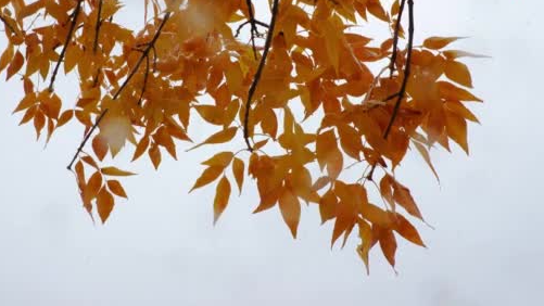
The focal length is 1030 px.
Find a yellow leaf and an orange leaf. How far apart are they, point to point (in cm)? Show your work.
Yellow leaf: pixel (218, 137), depth: about 156.9 cm
Orange leaf: pixel (290, 209), depth: about 152.4 cm
Gap in the image plane: about 15.1 cm
Depth gap = 156.9 - 152.4 = 4.5 cm
Straight-line distance = sqrt(gap in the image plane^2 + depth gap^2) = sqrt(15.1^2 + 4.5^2) = 15.8 cm
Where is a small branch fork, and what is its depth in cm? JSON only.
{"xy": [249, 8], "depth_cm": 155.7}
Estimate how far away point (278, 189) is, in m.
1.533
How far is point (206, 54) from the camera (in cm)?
175.4
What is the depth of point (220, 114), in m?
1.571
